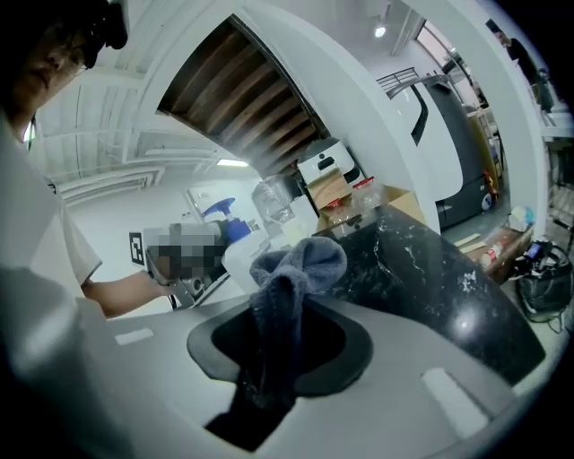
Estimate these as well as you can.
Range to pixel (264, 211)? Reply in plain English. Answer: Maybe 1.66 m.
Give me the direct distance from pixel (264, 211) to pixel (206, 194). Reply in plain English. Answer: I get 1.88 m.
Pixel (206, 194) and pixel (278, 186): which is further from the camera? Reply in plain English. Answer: Pixel (206, 194) sits farther back.
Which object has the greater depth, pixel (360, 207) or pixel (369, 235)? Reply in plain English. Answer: Pixel (360, 207), by depth.
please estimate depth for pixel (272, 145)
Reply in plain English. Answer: Roughly 1.96 m from the viewpoint.
